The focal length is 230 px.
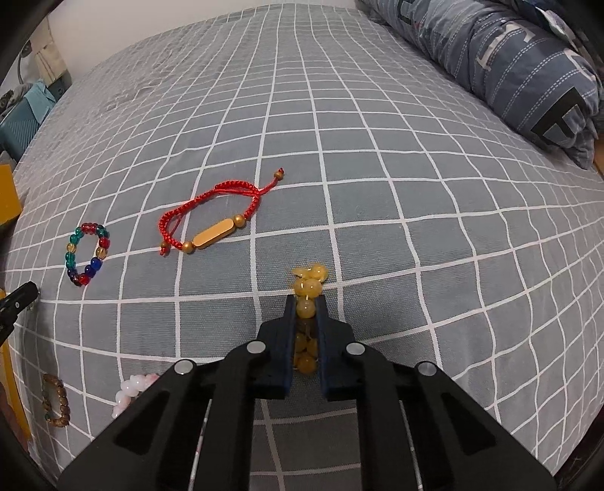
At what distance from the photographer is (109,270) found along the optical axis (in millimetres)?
126

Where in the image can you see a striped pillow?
(510, 64)

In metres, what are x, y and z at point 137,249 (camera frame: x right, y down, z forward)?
(-0.123, 0.003, 0.134)

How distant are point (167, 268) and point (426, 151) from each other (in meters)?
0.23

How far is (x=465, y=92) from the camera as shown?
12.36 inches

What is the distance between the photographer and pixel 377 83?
0.885 ft

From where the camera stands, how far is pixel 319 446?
8.7 cm

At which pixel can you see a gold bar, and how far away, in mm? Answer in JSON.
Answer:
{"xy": [214, 234], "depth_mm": 135}

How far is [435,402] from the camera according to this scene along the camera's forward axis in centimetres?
4.5

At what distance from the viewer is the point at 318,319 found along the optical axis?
0.298 ft

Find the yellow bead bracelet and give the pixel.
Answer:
(310, 283)

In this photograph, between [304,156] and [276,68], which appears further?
[276,68]

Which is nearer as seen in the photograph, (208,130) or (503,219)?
(503,219)

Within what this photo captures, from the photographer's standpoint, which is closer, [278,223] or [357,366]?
[357,366]

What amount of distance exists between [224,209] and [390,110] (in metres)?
0.21

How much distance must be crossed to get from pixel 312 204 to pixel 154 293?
119 mm

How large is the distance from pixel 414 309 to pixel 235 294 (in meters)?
0.10

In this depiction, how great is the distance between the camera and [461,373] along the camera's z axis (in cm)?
10.2

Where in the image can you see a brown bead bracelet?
(57,400)

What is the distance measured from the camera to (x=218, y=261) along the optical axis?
132 mm

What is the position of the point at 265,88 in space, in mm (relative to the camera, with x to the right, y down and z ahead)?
(-58, -212, 256)
